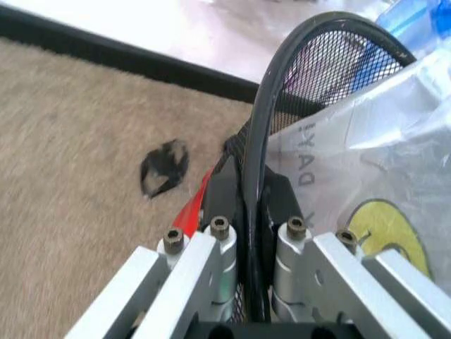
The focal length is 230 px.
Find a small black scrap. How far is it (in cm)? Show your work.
Pixel: (165, 164)
Edges: (140, 179), (188, 156)
Apparent size = sqrt((188 - 140)^2 + (179 - 156)^2) = 53 px
Real size ≈ 9.0 cm
Depth = focal length * real size / apparent size = 230 * 9.0 / 53 = 39.1 cm
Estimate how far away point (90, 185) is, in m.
0.337
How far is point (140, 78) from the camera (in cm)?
41.7
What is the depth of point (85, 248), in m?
0.315
